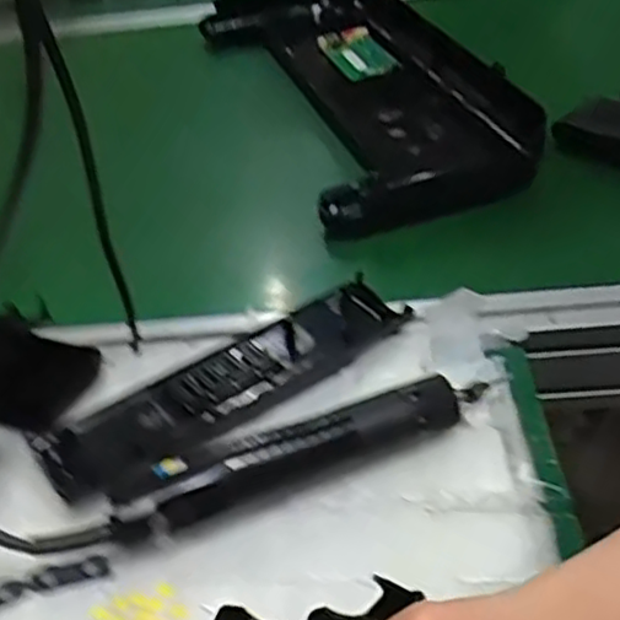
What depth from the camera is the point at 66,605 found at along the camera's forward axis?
1.274 ft

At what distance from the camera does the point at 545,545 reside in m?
0.41

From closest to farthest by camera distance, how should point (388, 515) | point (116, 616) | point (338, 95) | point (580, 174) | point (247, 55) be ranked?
1. point (116, 616)
2. point (388, 515)
3. point (580, 174)
4. point (338, 95)
5. point (247, 55)

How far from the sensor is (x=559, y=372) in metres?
0.55

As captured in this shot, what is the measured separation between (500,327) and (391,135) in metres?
0.28

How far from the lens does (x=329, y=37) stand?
906mm

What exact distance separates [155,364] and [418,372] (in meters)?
0.18

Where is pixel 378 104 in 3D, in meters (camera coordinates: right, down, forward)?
(0.066, -0.198, 0.787)

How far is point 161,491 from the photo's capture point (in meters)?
0.40

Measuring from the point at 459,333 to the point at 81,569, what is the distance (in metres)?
0.28

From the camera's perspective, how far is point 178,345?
54.8 centimetres

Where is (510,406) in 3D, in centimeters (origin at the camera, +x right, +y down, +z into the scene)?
(11.7, 5.7, 46.9)

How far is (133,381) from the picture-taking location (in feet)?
1.69

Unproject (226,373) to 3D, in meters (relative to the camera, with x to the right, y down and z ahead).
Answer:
(-0.053, 0.041, 0.506)

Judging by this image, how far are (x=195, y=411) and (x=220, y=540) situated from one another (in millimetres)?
104

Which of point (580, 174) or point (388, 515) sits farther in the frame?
point (580, 174)

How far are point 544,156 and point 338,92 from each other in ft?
0.73

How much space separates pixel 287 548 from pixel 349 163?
1.389 ft

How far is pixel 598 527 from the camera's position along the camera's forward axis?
1.05 meters

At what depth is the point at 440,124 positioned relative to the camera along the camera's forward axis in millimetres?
788

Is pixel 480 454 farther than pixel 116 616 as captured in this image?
Yes

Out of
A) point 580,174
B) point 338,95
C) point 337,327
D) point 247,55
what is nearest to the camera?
point 337,327

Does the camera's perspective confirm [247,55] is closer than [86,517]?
No
